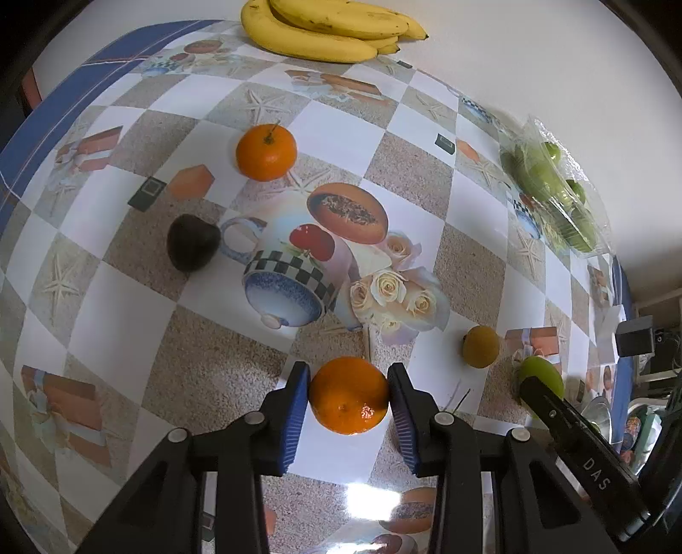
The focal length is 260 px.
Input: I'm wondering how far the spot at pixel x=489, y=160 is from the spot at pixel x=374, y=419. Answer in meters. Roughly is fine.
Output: 0.27 meters
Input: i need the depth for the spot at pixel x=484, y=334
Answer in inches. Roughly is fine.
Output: 6 inches
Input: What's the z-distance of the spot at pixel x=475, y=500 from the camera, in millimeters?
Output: 41 millimeters
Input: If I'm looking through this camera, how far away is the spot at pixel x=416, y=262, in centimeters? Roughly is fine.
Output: 16 centimeters
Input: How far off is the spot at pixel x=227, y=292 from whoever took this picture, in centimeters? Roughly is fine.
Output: 13 centimeters
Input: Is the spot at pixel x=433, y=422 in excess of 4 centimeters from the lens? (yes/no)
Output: yes
